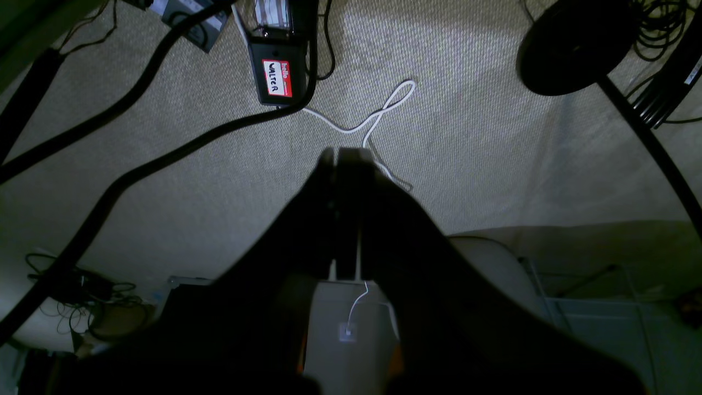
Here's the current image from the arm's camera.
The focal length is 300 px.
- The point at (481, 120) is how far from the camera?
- About 0.513m.
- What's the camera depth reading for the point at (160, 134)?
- About 0.550m.
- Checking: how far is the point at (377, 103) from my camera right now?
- About 0.489m.
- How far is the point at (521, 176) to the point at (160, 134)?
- About 0.709m.
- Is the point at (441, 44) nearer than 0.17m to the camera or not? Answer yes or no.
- No.
